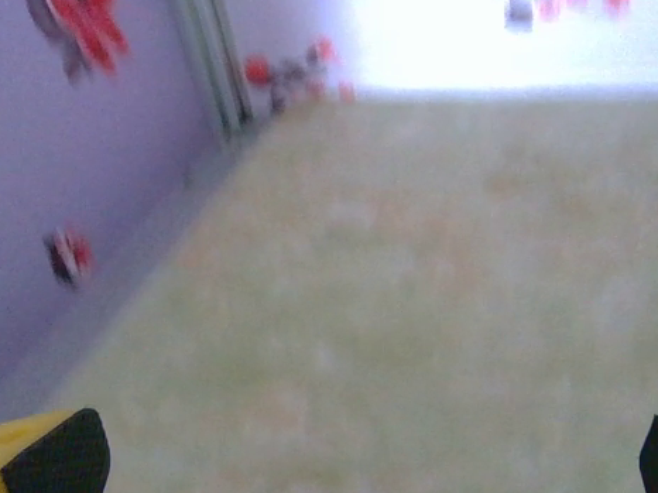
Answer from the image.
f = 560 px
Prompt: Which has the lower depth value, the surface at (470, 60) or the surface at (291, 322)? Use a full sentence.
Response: Between the surface at (291, 322) and the surface at (470, 60), the nearer to the camera turns out to be the surface at (291, 322).

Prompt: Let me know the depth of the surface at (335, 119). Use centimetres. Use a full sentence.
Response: The surface at (335, 119) lies at roughly 48.7 centimetres from the camera.

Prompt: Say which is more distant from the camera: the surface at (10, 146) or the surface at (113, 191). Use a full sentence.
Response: Between the surface at (10, 146) and the surface at (113, 191), the greater distance from the camera belongs to the surface at (113, 191).

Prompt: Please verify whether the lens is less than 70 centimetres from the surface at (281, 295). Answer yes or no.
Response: yes

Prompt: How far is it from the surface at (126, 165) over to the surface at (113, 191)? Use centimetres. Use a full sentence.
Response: The actual distance between the surface at (126, 165) and the surface at (113, 191) is close to 2.5 centimetres.

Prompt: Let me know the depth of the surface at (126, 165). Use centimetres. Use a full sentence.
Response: The camera's distance to the surface at (126, 165) comes out to 45.6 centimetres.

